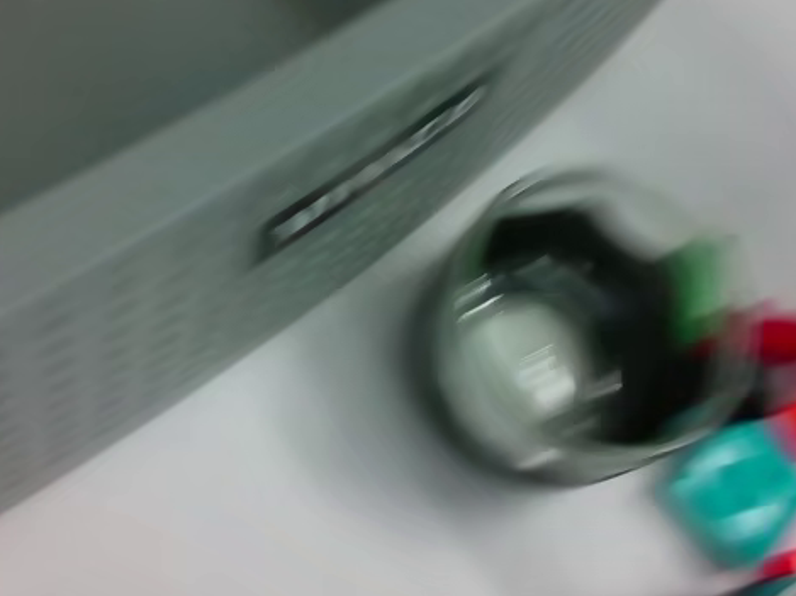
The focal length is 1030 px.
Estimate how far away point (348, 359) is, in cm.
28.2
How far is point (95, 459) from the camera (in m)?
0.258
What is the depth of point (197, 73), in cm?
30.1
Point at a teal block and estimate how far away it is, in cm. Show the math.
Location: (734, 491)
Edges: (695, 537), (781, 450)
Apparent span = sqrt((781 - 695)**2 + (537 - 450)**2) = 122 px
Physical span ~ 3.5 cm
Distance from the camera = focal length * physical span / apparent span = 1030 * 3.5 / 122 = 29.5 cm
